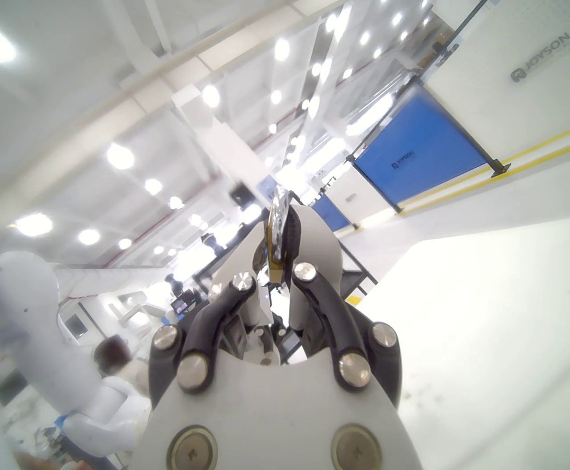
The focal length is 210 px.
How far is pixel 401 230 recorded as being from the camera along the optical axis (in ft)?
8.631

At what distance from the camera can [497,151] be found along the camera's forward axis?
1758 millimetres

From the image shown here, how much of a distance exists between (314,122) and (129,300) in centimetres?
609.3

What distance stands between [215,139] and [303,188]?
2680 millimetres

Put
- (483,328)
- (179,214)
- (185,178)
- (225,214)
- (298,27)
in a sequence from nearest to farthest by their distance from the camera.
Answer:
(483,328) < (298,27) < (185,178) < (179,214) < (225,214)

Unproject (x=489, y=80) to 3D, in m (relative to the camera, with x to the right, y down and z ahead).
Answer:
(1.584, -1.109, 1.462)

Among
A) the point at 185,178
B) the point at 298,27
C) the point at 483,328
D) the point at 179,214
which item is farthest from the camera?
the point at 179,214

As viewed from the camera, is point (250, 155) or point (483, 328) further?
point (250, 155)

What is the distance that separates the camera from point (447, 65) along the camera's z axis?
1.607m

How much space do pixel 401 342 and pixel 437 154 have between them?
2.546 metres

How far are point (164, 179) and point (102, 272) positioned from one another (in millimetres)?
2579

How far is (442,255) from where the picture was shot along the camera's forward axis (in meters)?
0.509

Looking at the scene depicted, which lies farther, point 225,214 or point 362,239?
point 225,214

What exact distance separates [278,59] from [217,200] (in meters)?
3.136

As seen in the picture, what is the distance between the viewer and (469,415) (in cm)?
21.5

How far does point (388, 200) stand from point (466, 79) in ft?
5.949

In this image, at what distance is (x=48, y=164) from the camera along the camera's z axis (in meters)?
2.186

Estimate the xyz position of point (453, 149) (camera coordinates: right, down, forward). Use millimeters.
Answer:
(1742, -776, 2055)

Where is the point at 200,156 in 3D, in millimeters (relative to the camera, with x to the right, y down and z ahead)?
(-1517, -1335, 4051)

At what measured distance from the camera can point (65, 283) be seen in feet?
12.464

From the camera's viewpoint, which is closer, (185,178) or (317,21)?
(317,21)

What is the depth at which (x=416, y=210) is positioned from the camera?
9.011ft

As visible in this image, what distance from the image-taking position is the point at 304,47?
11.053 feet
